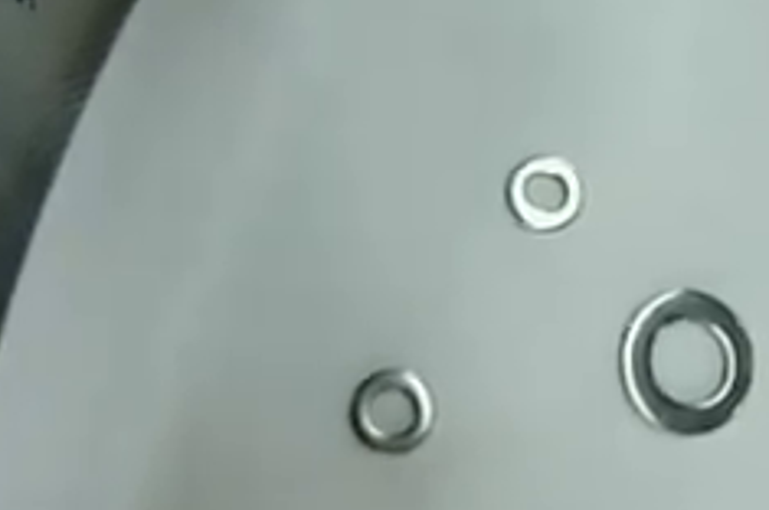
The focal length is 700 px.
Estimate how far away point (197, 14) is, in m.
0.178
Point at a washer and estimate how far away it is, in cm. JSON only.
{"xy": [672, 308], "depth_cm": 17.0}
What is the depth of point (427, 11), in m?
0.181
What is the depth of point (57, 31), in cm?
17.9
